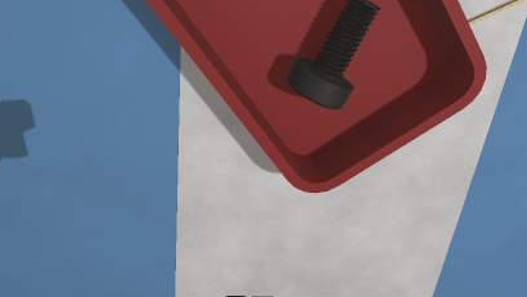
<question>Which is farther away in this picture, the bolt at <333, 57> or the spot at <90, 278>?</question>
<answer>Probably the spot at <90, 278>.</answer>
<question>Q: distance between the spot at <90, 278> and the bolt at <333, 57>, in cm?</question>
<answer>Straight line: 24.2 centimeters.</answer>
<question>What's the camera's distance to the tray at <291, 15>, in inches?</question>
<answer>Around 12.5 inches.</answer>
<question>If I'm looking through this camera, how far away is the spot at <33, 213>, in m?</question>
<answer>It's about 0.360 meters away.</answer>
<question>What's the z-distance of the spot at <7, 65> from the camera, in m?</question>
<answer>It's 0.312 meters away.</answer>
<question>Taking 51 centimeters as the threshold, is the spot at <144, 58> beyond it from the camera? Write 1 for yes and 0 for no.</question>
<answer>0</answer>
